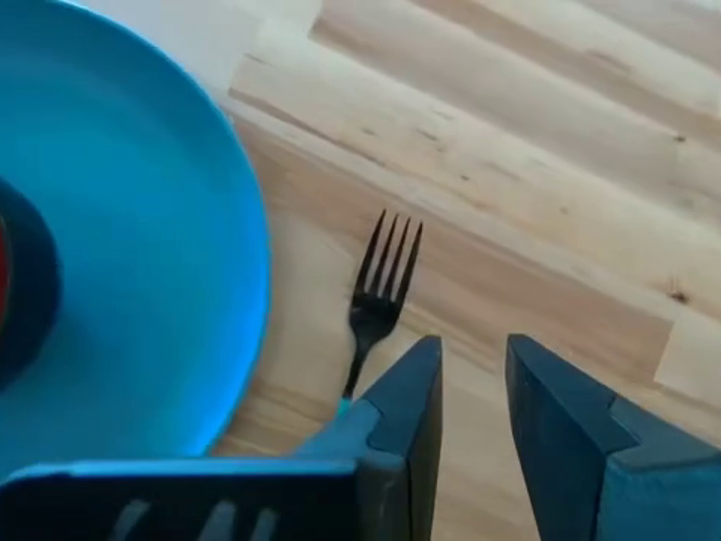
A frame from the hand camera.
left or right of the gripper, the plate at (80,113)? -> left
What's the approach distance from the fingertips to the plate at (80,113)? No need to be exact. -> 164 millimeters
